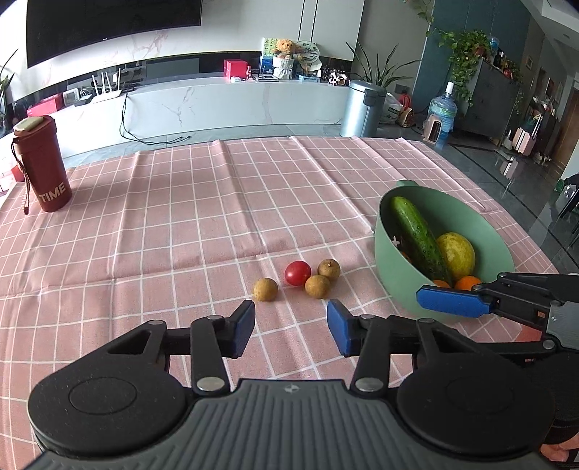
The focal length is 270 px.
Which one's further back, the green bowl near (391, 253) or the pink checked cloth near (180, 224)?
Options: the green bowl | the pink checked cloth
the pink checked cloth
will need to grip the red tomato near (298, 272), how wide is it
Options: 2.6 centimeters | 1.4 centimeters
2.6 centimeters
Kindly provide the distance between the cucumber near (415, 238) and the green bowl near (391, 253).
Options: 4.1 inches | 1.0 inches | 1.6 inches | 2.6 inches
2.6 inches
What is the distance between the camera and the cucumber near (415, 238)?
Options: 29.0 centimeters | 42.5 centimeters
29.0 centimeters
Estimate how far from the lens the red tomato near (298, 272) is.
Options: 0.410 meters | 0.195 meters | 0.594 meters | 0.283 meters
0.283 meters
